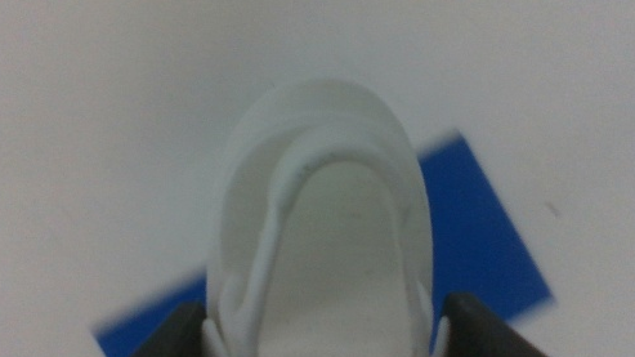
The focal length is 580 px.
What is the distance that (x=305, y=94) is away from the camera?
0.27 m

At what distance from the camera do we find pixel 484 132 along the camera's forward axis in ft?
0.86

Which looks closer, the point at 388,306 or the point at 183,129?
the point at 388,306

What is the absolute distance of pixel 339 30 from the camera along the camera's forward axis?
263mm

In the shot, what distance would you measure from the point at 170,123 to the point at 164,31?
4.0 cm

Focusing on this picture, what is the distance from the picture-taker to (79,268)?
25.2cm

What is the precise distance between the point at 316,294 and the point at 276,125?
12.7 centimetres

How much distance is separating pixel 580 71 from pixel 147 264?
0.21m

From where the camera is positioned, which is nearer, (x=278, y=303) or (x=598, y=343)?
(x=278, y=303)

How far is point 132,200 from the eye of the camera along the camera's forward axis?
256 mm

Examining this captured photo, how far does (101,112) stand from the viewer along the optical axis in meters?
0.26

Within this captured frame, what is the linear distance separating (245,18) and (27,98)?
10.1cm

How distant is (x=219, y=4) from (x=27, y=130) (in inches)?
3.93

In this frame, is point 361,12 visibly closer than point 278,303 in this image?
No

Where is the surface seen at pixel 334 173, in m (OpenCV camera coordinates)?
(0.007, -0.002, 0.237)

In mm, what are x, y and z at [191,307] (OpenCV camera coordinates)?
(-24, 25, 112)

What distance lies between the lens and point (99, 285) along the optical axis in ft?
0.83

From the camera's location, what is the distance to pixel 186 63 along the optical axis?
25.8 cm

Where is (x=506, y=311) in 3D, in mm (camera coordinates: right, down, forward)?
(84, 59, 259)

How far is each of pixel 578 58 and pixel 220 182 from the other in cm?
16.8

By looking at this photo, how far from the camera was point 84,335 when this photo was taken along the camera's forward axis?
0.824 feet
